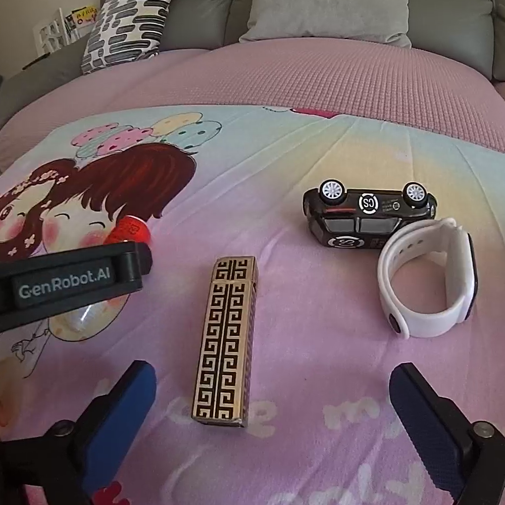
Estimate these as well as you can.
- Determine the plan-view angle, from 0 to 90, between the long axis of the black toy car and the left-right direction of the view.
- 9°
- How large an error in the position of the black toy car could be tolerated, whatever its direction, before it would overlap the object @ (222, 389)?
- 3.3 cm
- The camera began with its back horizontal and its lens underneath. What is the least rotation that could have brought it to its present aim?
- 42°
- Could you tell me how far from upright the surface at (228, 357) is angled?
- 88°
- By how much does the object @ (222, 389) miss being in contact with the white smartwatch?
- 5.6 cm
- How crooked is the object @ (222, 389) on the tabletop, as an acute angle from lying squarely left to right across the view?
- 85°
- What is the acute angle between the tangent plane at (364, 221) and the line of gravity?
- 39°
